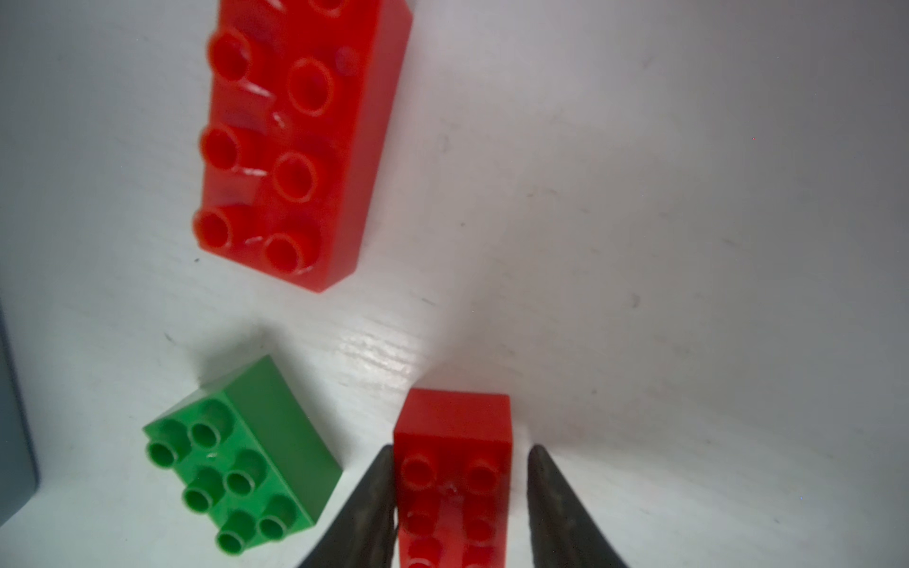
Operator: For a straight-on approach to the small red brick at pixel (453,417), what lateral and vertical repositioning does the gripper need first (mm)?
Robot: Needs 2 mm left and 18 mm up to point at the small red brick at pixel (453,417).
